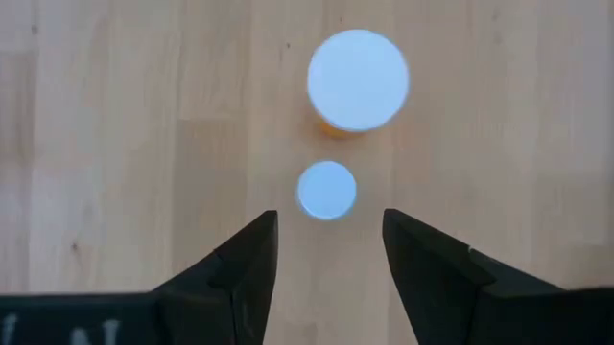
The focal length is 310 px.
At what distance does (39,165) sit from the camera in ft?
0.672

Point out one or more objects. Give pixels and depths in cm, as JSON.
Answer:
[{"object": "orange bottle", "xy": [358, 81], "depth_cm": 13.5}]

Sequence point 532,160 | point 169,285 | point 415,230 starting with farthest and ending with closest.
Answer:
point 532,160, point 415,230, point 169,285

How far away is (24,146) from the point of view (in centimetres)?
20.5

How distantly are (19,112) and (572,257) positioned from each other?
37.6 centimetres

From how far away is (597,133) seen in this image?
0.648 ft

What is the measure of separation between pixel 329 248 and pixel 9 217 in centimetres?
21.5

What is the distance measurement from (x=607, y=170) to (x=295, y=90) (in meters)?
0.207

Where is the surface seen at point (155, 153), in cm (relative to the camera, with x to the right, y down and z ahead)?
(-10.0, -1.1, 20.3)

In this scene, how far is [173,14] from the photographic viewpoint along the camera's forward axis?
0.204m

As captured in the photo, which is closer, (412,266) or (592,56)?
(412,266)

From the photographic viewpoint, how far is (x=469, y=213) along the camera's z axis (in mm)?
198

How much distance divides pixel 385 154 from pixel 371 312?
102 mm

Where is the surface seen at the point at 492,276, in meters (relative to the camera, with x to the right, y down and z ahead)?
(0.037, 0.021, 0.061)

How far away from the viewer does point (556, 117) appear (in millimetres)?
198

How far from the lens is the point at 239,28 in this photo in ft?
0.667

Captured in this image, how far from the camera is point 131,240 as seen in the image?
0.203m

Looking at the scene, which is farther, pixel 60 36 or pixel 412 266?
pixel 60 36
